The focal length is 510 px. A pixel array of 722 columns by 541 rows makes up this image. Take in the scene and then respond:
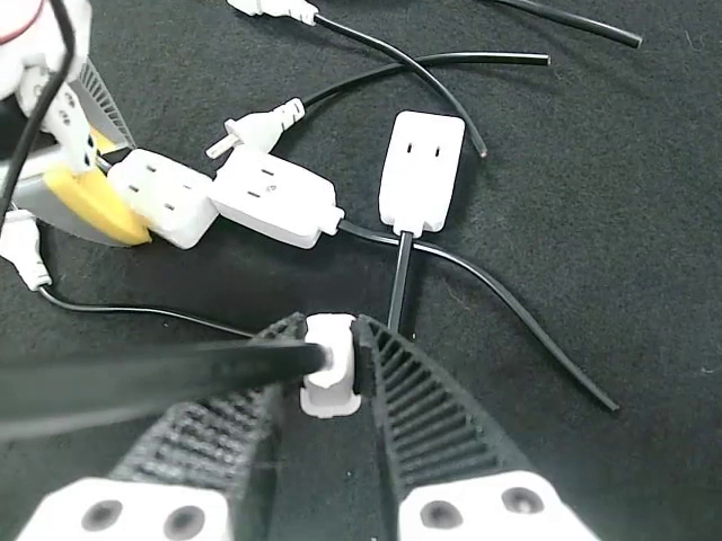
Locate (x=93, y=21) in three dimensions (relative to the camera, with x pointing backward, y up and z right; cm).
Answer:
(-29.7, 13.9, -15.1)

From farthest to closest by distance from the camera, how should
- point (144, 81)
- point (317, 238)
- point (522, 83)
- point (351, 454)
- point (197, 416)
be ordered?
1. point (144, 81)
2. point (522, 83)
3. point (317, 238)
4. point (351, 454)
5. point (197, 416)

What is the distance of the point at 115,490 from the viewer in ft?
0.252

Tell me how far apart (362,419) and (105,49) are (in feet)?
0.810

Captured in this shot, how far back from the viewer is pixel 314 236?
0.684 ft

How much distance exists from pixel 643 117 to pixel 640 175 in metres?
0.030

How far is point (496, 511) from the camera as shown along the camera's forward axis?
76mm

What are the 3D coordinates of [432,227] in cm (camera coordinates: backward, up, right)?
(-20.8, 1.4, 3.2)

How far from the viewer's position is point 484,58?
24.8 cm

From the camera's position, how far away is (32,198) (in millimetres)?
178

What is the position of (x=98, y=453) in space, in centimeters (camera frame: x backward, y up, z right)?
(-19.8, -7.4, -9.8)

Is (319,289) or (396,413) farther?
(319,289)

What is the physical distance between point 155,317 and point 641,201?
20.8 centimetres

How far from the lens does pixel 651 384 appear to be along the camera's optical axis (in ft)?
0.601

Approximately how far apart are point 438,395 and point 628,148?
0.569ft

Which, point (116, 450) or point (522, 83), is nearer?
point (116, 450)

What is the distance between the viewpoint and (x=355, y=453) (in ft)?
0.613

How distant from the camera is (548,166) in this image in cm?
22.4

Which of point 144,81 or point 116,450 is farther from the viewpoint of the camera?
point 144,81

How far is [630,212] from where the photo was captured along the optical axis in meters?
0.210

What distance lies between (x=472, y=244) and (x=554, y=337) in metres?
0.049

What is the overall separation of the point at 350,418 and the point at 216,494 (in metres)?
0.119

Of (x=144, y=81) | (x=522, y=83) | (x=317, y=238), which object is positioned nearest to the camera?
(x=317, y=238)
